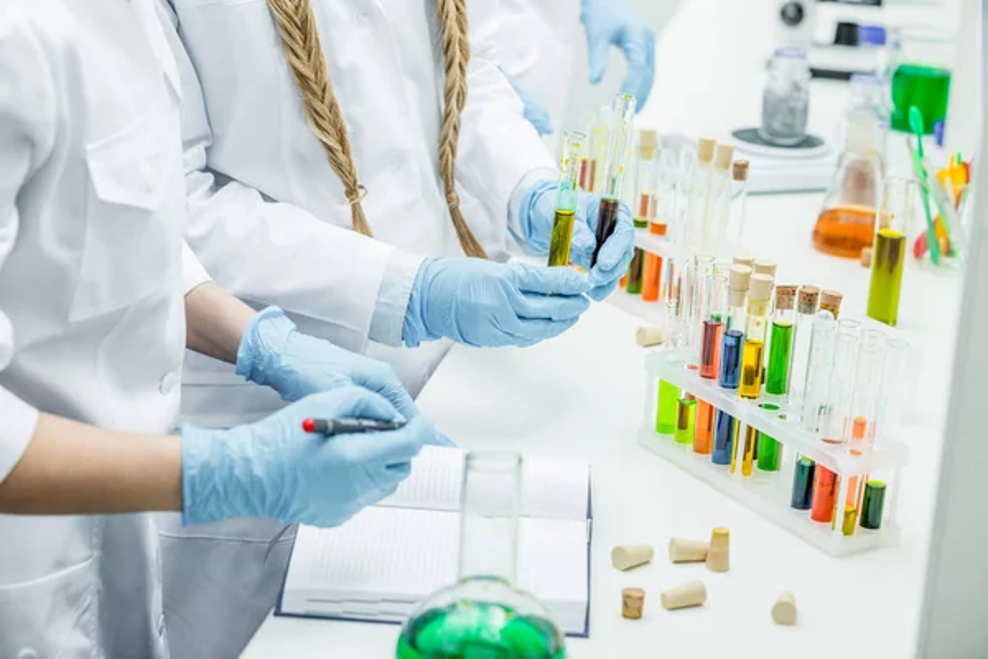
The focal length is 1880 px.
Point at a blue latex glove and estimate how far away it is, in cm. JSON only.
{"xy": [297, 462], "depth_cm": 126.2}
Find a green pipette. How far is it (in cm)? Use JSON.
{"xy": [924, 182], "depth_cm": 178.9}
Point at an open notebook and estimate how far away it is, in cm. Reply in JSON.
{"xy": [430, 546], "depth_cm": 132.1}
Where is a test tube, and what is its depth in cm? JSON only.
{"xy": [710, 358], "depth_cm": 144.0}
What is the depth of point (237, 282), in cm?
155.5
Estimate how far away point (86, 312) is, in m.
1.27
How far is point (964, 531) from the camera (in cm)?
109.2
